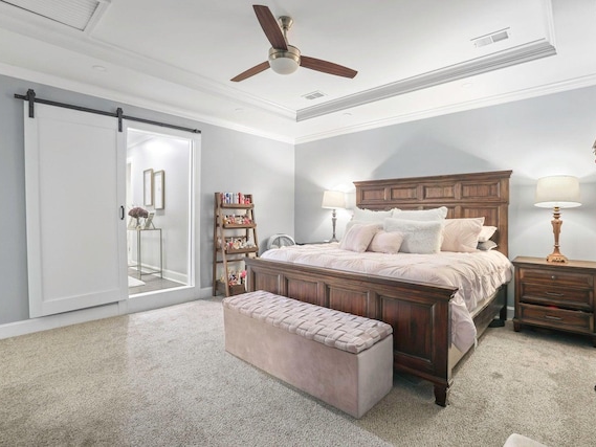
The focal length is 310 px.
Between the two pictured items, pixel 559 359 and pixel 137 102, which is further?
pixel 137 102

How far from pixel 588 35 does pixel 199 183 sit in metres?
4.34

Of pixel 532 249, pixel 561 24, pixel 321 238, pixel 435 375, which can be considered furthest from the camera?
pixel 321 238

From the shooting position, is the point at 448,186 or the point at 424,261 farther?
the point at 448,186

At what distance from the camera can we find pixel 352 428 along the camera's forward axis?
5.49ft

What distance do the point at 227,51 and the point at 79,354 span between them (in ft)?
9.78

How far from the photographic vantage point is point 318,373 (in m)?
1.91

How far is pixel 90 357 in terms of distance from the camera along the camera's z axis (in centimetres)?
258

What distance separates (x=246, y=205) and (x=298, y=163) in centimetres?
165

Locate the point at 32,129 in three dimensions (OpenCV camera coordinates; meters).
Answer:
(-2.61, -0.93, 3.08)

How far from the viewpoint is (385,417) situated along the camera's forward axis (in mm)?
1774

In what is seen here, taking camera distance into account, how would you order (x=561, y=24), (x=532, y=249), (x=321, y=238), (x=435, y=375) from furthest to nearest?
(x=321, y=238)
(x=532, y=249)
(x=561, y=24)
(x=435, y=375)

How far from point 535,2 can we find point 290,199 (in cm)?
428

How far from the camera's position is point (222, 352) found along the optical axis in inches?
105

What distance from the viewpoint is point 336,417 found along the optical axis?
1.78 m

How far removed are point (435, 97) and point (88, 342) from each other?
4540mm

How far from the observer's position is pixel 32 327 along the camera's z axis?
3141 mm

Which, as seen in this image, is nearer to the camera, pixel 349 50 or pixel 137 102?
pixel 349 50

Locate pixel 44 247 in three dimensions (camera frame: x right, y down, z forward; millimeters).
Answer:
(-2589, 246, 3192)

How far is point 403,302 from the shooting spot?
6.74 ft

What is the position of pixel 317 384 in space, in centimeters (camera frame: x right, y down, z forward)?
(13, 101, 192)

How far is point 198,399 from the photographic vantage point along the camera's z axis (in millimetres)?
1981

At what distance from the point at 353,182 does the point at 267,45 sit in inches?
104
